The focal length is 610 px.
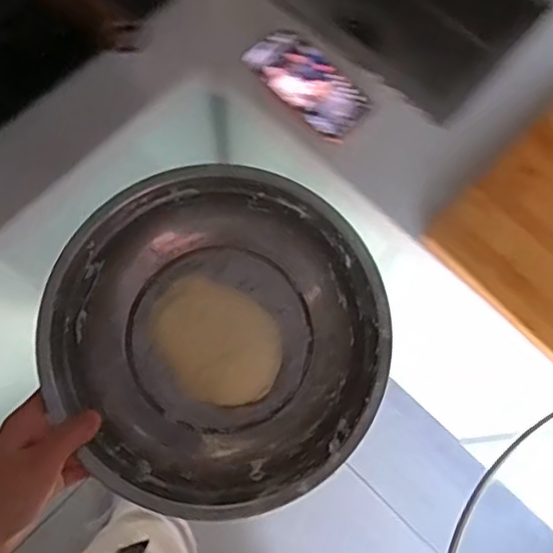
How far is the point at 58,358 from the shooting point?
16.65 inches

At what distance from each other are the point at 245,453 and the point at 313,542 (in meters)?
1.048

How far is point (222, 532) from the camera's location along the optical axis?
141.5 centimetres

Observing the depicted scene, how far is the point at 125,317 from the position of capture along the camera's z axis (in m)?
0.477

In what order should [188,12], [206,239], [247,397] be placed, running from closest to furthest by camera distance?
[247,397] < [206,239] < [188,12]

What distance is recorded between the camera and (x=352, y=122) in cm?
73.3

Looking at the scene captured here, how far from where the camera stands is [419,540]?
1.335 meters

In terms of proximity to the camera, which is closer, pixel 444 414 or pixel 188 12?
pixel 188 12

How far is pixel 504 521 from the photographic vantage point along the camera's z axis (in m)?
1.362

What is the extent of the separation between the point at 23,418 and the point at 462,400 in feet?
3.589

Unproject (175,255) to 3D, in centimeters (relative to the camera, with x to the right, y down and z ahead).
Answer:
(-8.1, -1.7, 49.3)

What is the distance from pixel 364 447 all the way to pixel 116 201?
3.541 ft

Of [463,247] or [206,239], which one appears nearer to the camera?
[206,239]

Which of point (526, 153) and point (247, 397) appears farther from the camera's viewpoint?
point (526, 153)

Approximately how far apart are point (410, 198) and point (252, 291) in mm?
309

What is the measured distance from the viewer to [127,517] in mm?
804

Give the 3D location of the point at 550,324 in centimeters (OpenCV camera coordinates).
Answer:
(29.4, 5.1, 65.6)

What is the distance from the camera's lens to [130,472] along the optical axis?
1.401 ft

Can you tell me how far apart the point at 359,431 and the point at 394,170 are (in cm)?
39.8

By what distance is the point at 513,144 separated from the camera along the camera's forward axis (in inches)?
28.30

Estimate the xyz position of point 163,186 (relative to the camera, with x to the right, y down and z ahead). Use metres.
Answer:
(-0.083, -0.066, 0.449)

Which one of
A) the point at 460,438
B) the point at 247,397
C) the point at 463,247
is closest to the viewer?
the point at 247,397

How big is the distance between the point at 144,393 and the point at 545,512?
1.152 metres
